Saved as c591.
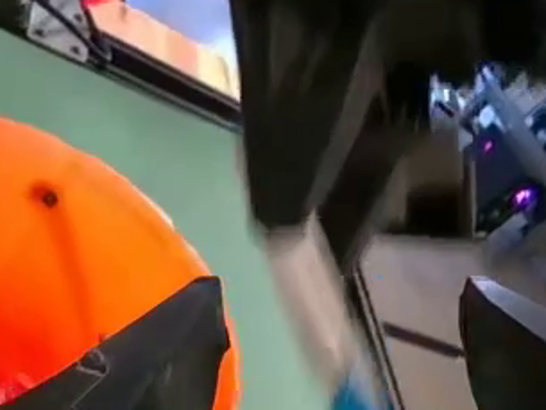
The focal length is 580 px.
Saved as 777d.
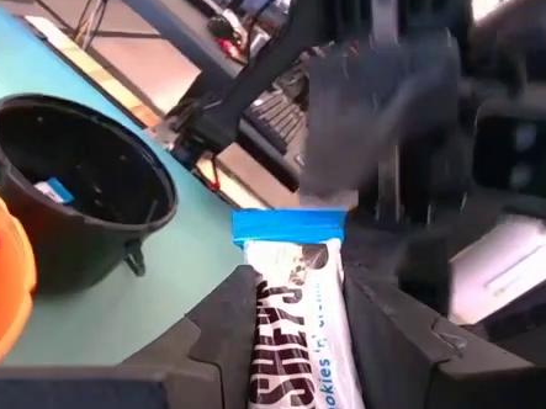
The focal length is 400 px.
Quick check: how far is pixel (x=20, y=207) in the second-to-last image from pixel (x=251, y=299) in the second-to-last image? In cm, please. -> about 24.0 cm
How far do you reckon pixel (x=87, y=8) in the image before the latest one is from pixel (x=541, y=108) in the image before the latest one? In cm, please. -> about 355.7 cm
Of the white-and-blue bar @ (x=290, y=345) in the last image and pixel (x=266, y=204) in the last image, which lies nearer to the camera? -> the white-and-blue bar @ (x=290, y=345) in the last image
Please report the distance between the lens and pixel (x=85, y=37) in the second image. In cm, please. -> about 110.5 cm
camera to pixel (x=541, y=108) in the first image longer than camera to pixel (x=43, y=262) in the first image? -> yes
